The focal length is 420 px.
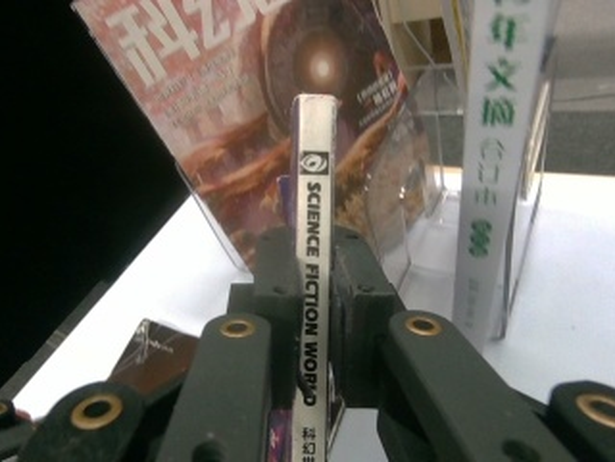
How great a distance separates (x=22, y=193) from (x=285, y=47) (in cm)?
109.4

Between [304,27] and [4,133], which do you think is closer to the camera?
[304,27]

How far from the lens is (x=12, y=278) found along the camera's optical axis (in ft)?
3.559

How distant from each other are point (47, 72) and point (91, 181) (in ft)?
1.080

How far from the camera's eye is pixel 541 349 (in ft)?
0.923

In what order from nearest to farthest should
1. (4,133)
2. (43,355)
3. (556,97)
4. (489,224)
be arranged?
(489,224), (4,133), (43,355), (556,97)

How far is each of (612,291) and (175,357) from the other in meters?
0.327

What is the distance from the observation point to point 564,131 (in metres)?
1.388

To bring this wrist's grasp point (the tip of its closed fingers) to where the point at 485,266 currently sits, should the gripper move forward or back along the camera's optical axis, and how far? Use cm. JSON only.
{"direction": "forward", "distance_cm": 6.3}

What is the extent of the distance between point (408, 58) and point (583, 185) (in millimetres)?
1488

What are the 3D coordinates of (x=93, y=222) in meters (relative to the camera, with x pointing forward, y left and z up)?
(1.271, 0.682, 0.027)

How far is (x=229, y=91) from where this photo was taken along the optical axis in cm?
26.2

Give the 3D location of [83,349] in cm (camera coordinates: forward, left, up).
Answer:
(39.2, 22.1, -11.7)

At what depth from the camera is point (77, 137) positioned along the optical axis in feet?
3.845

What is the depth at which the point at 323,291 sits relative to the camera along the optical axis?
0.310 ft

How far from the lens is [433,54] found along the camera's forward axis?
183.6 centimetres

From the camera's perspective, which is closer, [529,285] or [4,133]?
[529,285]

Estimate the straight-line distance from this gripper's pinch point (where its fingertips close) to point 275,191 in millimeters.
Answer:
187

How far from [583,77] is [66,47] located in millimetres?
1686

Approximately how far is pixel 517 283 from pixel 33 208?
120.9cm

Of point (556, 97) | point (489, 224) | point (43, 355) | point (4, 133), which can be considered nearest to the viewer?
point (489, 224)

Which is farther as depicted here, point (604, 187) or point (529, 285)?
point (604, 187)

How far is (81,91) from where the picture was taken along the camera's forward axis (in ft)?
3.784

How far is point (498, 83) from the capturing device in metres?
0.118

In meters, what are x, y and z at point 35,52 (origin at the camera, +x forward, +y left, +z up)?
(1.027, 0.712, 0.467)

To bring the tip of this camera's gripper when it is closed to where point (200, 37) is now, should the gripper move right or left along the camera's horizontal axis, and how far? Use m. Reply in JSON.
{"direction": "left", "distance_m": 0.063}

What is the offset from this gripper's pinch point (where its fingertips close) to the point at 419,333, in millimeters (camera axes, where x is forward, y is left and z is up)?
(-41, -20, -10)
